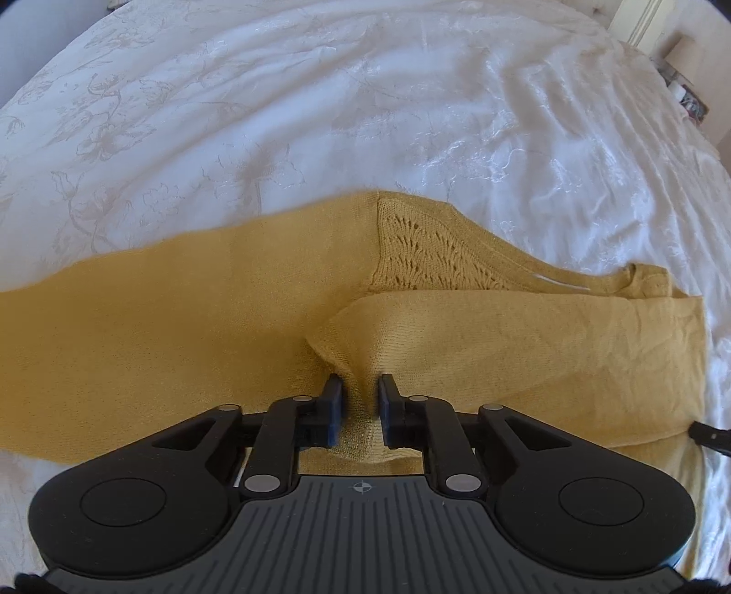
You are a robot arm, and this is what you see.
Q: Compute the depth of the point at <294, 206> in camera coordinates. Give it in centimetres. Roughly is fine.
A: 21
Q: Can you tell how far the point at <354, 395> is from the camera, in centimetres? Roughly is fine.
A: 14
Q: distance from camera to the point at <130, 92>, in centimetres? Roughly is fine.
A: 24
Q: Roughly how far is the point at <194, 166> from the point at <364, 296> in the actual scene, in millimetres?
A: 158
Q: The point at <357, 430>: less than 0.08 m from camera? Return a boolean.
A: False
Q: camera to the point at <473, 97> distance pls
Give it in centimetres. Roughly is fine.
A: 30
